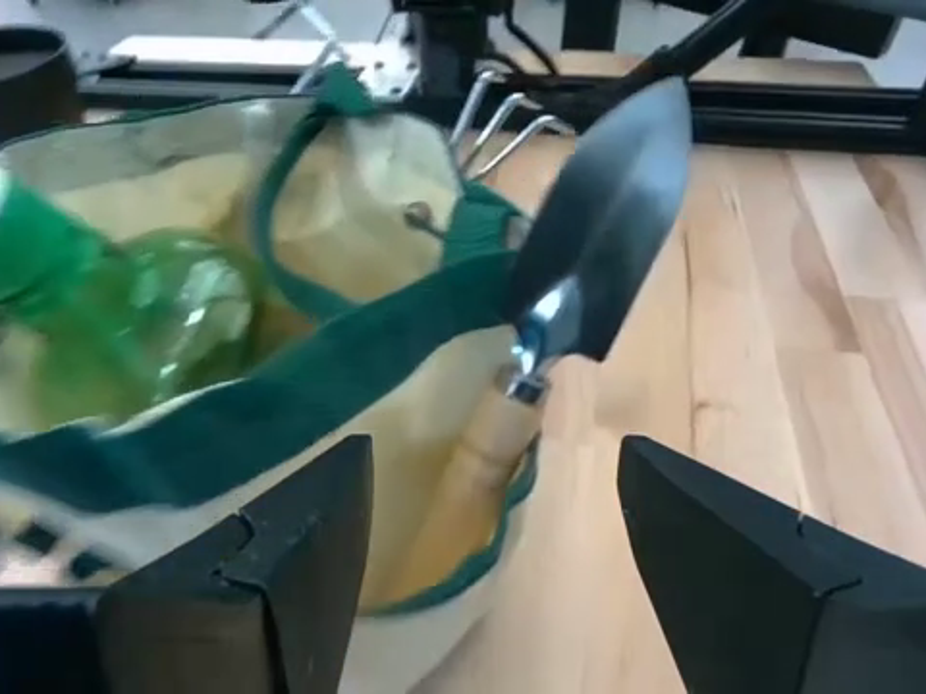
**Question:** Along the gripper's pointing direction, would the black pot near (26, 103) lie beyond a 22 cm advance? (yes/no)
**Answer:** yes

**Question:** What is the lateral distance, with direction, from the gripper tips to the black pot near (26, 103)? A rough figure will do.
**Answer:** 10 in left

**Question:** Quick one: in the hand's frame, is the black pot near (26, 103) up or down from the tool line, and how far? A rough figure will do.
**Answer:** 3 in up

